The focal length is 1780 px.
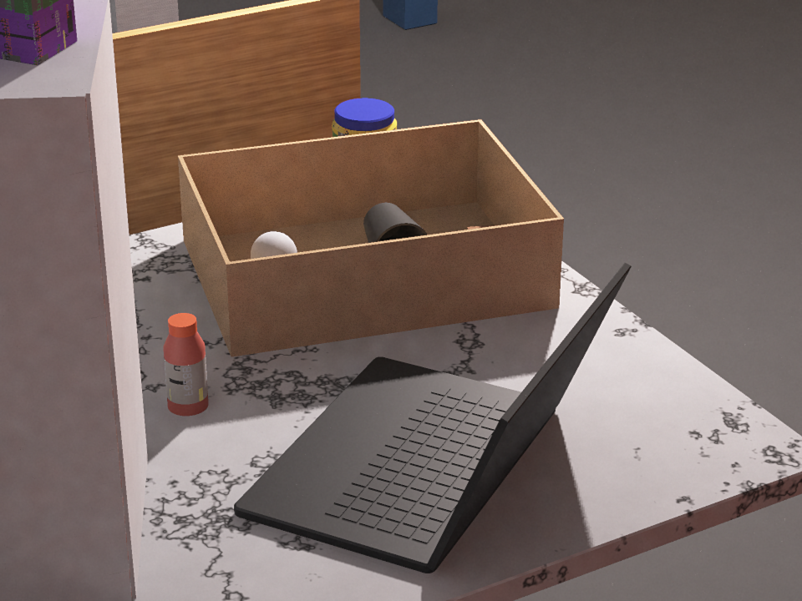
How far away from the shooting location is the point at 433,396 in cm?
193.5

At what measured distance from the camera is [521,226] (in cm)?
206.1

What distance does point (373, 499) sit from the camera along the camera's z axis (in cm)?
176.9

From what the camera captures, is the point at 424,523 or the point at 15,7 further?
the point at 424,523

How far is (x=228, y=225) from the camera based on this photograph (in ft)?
7.499

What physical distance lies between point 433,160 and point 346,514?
707 millimetres

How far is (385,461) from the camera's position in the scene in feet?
5.996

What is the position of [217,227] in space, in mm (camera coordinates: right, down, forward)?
(-235, -94, 2282)

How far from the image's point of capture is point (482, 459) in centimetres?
159.2

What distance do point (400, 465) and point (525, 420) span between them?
0.188 meters

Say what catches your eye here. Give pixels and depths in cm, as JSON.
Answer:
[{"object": "bottle", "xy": [185, 366], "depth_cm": 189.5}]

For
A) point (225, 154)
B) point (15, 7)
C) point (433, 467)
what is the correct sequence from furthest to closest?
point (225, 154)
point (433, 467)
point (15, 7)

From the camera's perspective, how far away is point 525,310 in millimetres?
2119

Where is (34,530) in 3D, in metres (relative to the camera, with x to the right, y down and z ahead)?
(-0.329, 0.207, 1.599)

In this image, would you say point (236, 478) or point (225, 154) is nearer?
point (236, 478)

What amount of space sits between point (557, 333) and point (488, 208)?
0.305 meters

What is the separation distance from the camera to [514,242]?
2.069 m

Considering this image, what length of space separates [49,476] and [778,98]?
10.478 ft
